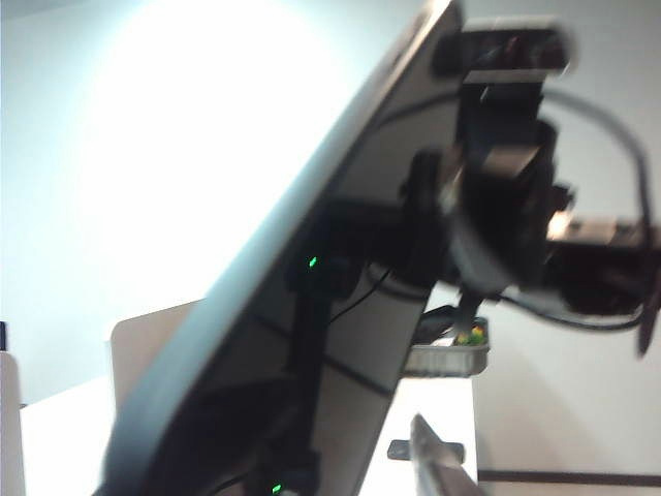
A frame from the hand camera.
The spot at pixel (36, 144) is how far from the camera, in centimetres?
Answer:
235.3 cm
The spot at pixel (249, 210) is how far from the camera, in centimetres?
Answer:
207.5 cm
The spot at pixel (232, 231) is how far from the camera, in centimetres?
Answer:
211.4 cm
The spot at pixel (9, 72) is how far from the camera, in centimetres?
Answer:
238.1 cm
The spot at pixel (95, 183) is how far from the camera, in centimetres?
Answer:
227.3 cm
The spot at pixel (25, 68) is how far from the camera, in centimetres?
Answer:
235.2 cm
